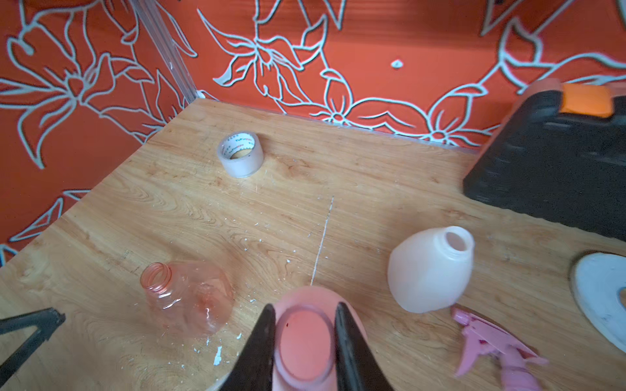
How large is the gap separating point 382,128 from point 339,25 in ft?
0.738

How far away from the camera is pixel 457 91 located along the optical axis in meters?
0.413

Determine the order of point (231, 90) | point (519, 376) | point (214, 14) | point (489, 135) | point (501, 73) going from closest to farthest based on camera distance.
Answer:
point (519, 376)
point (501, 73)
point (489, 135)
point (214, 14)
point (231, 90)

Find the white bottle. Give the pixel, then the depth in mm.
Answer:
(430, 271), 223 mm

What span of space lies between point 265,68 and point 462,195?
1.685ft

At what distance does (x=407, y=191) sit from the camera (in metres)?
0.412

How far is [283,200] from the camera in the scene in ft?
1.421

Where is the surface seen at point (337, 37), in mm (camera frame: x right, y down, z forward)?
(63, -285, 437)

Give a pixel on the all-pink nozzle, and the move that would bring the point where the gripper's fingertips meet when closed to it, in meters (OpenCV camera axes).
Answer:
(487, 339), offset (0.215, 0.114, 0.164)

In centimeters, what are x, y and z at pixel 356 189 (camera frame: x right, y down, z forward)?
(9.9, -0.3, 42.8)

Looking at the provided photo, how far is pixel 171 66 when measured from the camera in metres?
0.649

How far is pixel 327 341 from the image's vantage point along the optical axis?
7.7 centimetres

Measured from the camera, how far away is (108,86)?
544mm

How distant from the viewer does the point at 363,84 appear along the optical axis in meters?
0.479

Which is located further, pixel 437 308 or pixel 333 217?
pixel 333 217

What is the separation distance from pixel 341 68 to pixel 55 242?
67.5 centimetres

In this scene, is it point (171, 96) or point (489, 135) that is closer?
point (489, 135)

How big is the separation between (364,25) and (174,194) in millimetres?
496

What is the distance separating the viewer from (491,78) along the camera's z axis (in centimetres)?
37.8

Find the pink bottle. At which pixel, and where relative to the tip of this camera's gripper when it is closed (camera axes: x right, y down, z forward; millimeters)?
(304,345), offset (-1, 0, -18)
